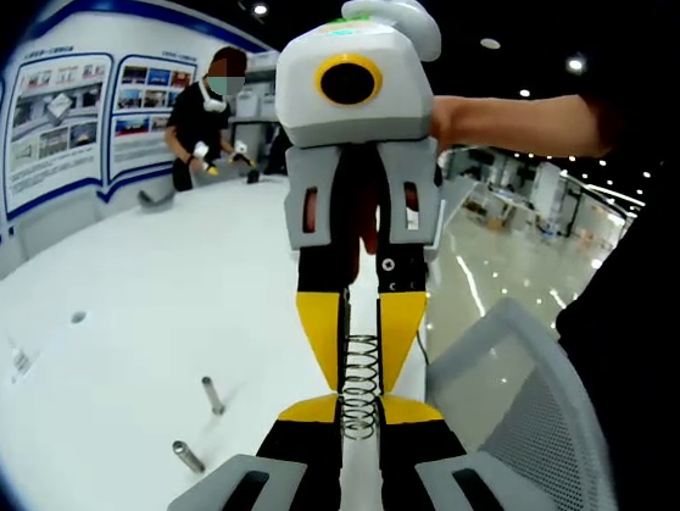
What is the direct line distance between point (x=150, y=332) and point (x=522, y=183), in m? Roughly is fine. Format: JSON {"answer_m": 7.0}
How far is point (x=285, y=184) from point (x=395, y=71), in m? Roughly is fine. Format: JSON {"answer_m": 1.5}
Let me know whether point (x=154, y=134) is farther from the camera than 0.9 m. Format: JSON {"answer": true}
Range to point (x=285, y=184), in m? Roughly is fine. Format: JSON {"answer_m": 1.5}
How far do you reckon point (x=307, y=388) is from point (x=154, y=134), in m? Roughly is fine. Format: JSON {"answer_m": 2.6}
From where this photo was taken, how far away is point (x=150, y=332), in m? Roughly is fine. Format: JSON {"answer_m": 0.3}
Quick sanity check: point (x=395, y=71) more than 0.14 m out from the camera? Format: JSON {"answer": false}
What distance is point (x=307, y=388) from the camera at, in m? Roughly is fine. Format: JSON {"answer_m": 0.3}
